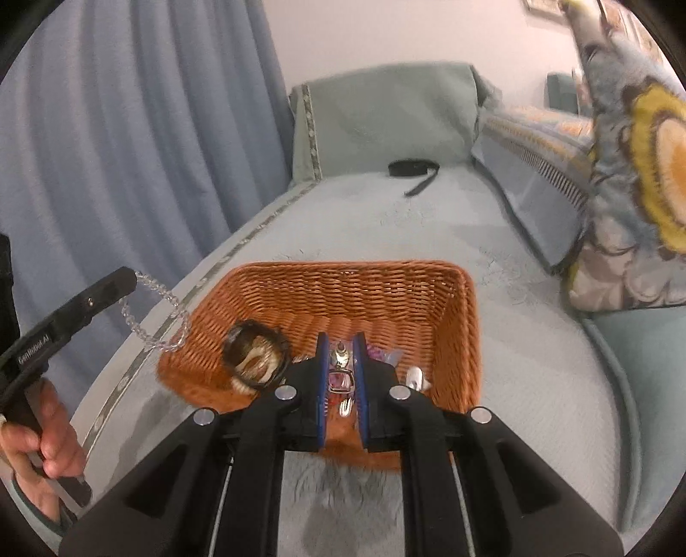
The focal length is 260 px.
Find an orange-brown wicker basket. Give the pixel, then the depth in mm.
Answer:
(365, 296), 282 mm

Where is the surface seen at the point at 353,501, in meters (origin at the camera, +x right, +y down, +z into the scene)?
(0.009, 0.166, 0.144)

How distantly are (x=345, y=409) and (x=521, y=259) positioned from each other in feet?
1.132

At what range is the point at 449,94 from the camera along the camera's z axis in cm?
75.6

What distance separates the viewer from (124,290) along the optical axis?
0.134 meters

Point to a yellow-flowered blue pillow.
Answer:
(642,171)

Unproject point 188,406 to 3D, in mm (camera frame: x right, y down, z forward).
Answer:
(-176, 146, 238)

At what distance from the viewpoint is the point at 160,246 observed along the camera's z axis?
1.942 feet

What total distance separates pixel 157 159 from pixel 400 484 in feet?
2.573

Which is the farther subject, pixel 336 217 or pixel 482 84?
pixel 482 84

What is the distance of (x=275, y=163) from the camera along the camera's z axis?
104.3 centimetres

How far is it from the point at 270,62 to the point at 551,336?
1.388 m

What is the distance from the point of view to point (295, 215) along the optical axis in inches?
26.72

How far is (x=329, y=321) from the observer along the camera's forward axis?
0.969 feet

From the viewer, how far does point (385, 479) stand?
155 millimetres

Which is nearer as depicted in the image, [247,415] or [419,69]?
[247,415]

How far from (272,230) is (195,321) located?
388 mm

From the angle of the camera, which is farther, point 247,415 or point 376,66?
point 376,66

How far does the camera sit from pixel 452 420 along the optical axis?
70 millimetres
